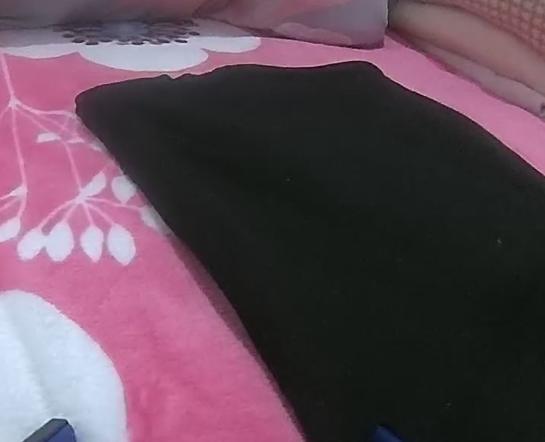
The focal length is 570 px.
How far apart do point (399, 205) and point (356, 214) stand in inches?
0.96

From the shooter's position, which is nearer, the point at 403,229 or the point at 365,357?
the point at 365,357

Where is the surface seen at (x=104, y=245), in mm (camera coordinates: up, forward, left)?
(-9, 212, 64)

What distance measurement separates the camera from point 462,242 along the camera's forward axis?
0.24 m

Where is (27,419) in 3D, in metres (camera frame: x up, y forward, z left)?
(-0.053, 0.139, 0.067)

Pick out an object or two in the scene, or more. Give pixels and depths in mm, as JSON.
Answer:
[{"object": "black garment", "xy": [372, 236], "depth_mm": 233}]

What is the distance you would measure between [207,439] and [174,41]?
1.331 feet

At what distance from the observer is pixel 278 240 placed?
0.22m

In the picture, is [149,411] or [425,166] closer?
[149,411]

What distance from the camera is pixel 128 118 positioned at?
29.5 cm

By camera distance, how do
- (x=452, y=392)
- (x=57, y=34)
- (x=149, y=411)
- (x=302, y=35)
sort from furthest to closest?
(x=302, y=35) → (x=57, y=34) → (x=452, y=392) → (x=149, y=411)

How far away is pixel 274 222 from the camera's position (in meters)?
0.23

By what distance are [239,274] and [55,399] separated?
80mm

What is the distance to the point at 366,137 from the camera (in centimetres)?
30.5

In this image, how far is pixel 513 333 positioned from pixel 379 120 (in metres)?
0.16

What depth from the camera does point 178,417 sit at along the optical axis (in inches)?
6.01

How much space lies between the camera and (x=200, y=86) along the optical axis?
1.081ft

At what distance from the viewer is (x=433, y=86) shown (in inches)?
20.15
